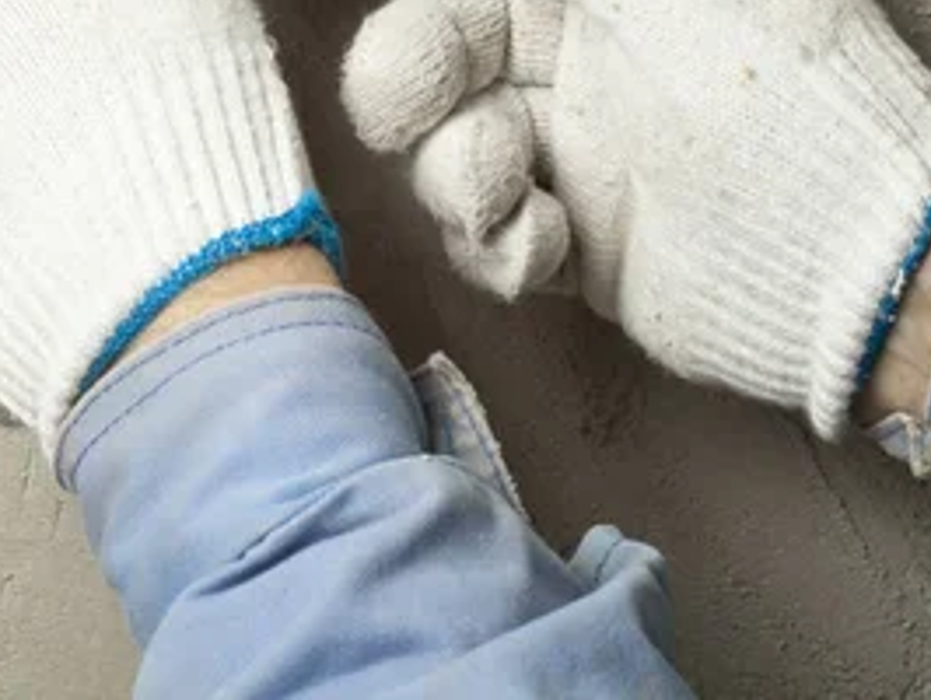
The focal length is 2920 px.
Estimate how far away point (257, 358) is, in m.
0.751
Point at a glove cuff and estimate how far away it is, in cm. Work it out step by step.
Pixel: (820, 229)
Endpoints: (736, 390), (911, 54)
Span in pixels = sqrt((911 - 736)^2 + (390 - 54)^2) = 379 px
Actual span: about 10.4 cm
Depth = focal length * actual span / span in pixels = 2920 * 10.4 / 379 = 80.1 cm
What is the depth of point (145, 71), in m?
0.788
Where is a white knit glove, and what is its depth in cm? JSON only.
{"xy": [19, 103], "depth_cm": 79.6}
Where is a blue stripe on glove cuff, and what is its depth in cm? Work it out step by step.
Pixel: (211, 260)
Endpoints: (75, 390), (327, 208)
Span in pixels = sqrt((327 - 75)^2 + (390 - 208)^2) = 311 px
Actual span: about 8.2 cm
Depth = focal length * actual span / span in pixels = 2920 * 8.2 / 311 = 77.0 cm
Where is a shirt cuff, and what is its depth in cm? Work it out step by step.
Pixel: (229, 435)
Endpoints: (89, 530), (383, 337)
Span in pixels = sqrt((383 - 89)^2 + (530 - 337)^2) = 352 px
Actual span: about 9.0 cm
Depth = focal length * actual span / span in pixels = 2920 * 9.0 / 352 = 74.7 cm
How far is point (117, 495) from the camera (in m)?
0.762
